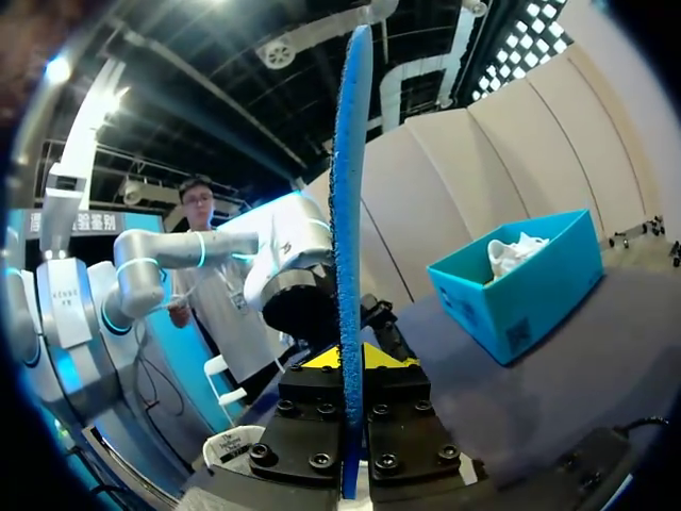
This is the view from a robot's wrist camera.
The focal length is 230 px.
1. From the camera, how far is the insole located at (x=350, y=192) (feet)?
Approx. 0.2 ft.
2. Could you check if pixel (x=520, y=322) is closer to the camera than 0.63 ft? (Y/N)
N.
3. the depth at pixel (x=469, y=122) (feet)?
Approx. 5.4 ft.
